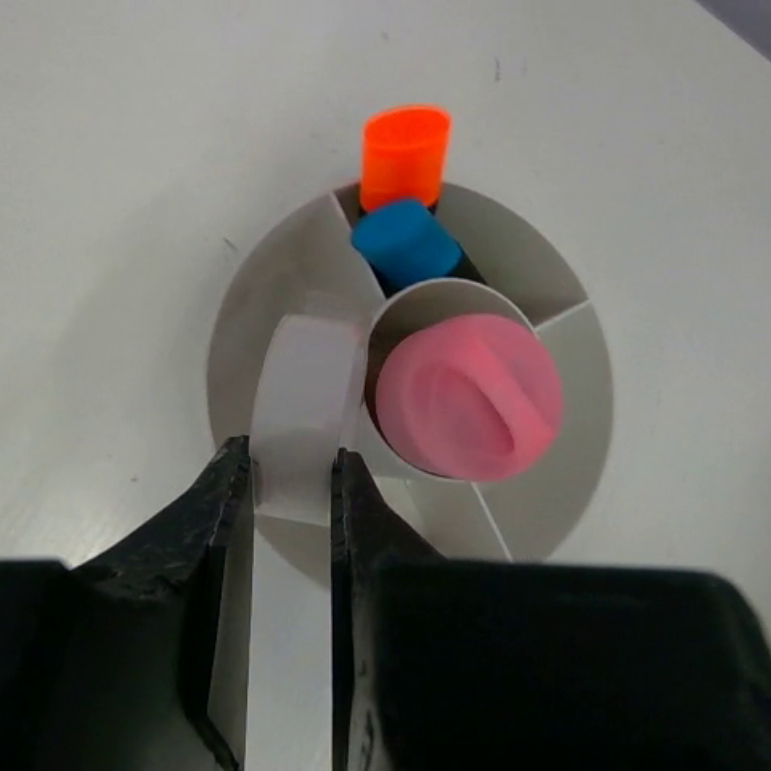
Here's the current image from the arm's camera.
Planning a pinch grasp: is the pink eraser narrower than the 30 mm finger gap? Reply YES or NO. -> NO.
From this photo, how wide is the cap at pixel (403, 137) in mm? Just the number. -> 26
